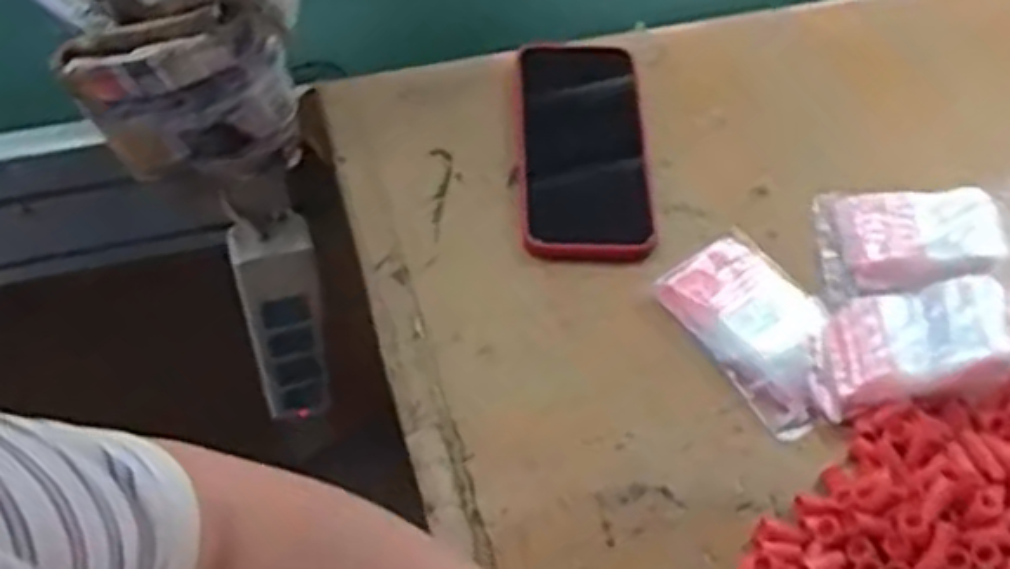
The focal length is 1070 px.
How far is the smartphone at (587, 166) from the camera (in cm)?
68.0
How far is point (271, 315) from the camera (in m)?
0.796
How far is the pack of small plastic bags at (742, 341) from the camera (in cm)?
60.3
